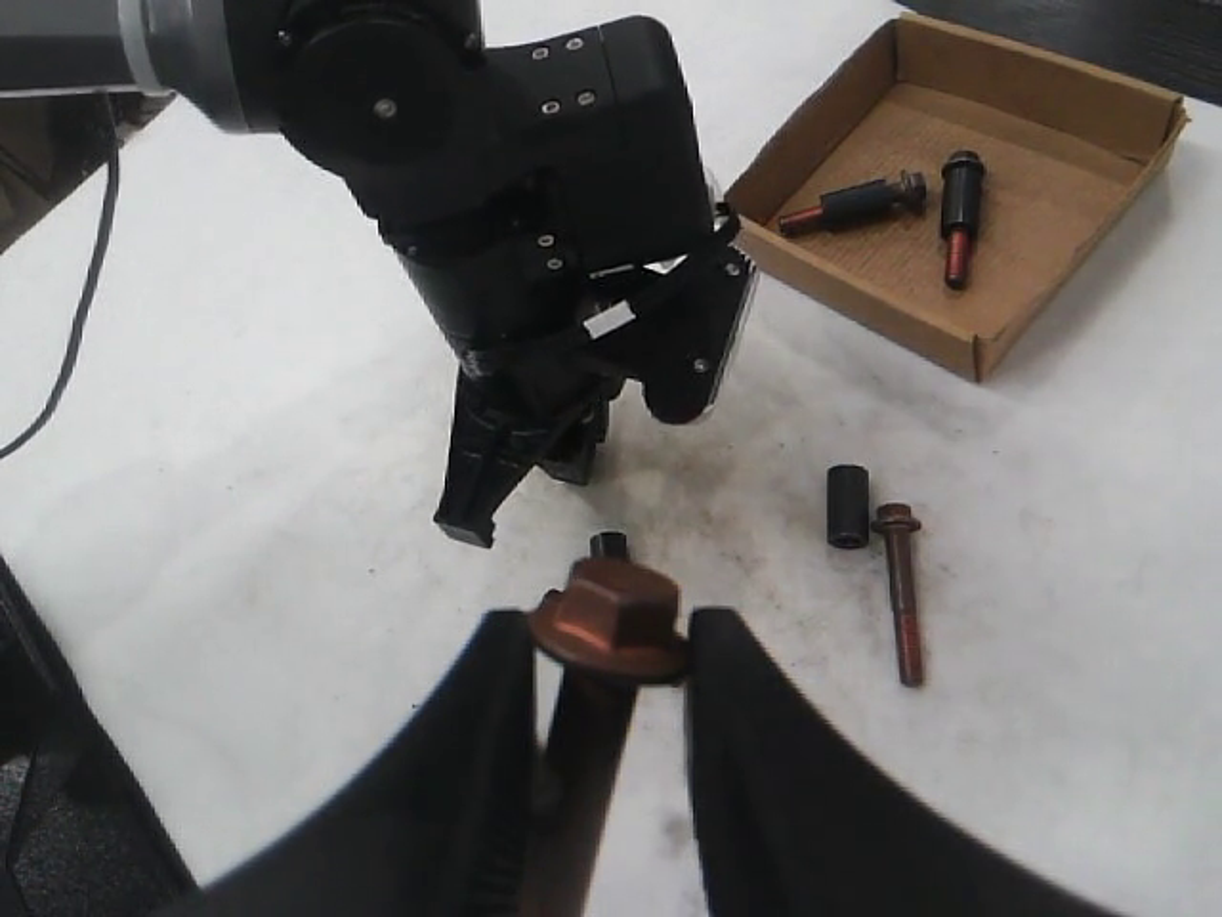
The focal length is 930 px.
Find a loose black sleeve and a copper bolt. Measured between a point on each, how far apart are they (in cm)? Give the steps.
Loose black sleeve: at (842, 505), depth ≈ 41.1 cm
Copper bolt: at (902, 595), depth ≈ 39.1 cm
Offset across the image ≈ 4.0 cm
Depth offset = 41.1 - 39.1 = 2.0 cm
Distance = sqrt(offset across the image^2 + depth offset^2) = sqrt(4.0^2 + 2.0^2) = 4.5 cm
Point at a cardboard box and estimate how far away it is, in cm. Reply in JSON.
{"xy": [869, 318], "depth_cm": 45.0}
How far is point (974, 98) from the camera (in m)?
0.506
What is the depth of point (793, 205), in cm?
51.5
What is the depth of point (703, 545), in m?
0.439
